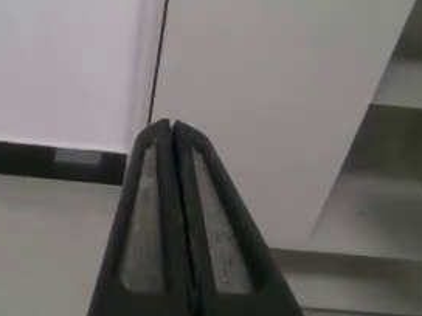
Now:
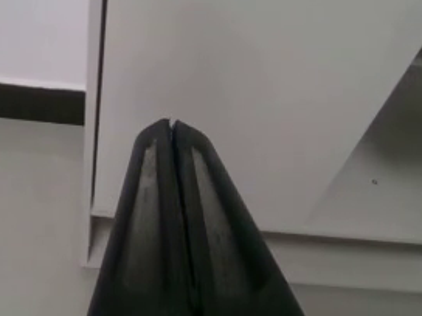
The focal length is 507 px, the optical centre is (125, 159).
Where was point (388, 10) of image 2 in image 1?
[358, 58]
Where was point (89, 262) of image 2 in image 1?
hidden
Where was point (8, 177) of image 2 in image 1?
[52, 223]
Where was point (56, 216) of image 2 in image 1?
[96, 253]
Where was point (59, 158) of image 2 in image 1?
[95, 208]
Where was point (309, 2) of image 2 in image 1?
[304, 53]
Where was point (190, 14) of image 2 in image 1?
[223, 62]
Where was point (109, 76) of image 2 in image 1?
[163, 110]
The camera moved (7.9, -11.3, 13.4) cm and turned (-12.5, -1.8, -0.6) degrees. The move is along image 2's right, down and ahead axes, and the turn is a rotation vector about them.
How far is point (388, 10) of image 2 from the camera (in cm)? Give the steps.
In image 1: (358, 58)
Lens distortion: small
Without the rotation = (358, 58) rotated by (12.5, 1.8, 0.6) degrees = (397, -64)
Parallax in y = -64 - 10 = -74 px
Pixels from centre = -64 - 159 = -223 px
Depth = (focal length · move down - pixels from centre · move ahead) / parallax = (507 · (-11.3) - (-223) · 13.4) / (-74) = (-5729.1 - (-2988.2)) / (-74) = -2740.9 / (-74) = 37.0 cm
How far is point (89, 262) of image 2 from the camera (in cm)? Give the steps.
In image 1: hidden, so can't triangulate
Depth by eye ≈ 68.8 cm
